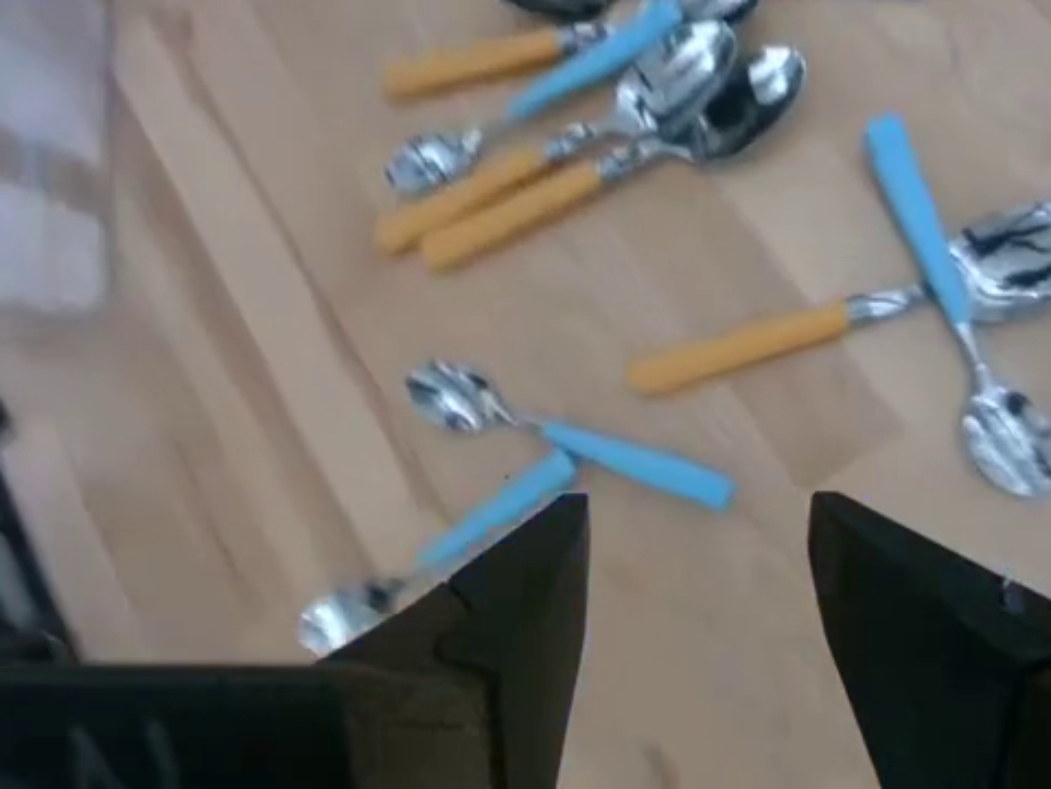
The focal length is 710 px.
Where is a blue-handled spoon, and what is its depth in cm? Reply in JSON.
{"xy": [1012, 441], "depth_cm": 25.9}
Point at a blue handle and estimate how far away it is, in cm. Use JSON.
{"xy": [885, 139], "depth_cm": 27.9}
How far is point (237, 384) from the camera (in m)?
0.367
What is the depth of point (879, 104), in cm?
29.3
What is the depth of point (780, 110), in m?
0.285
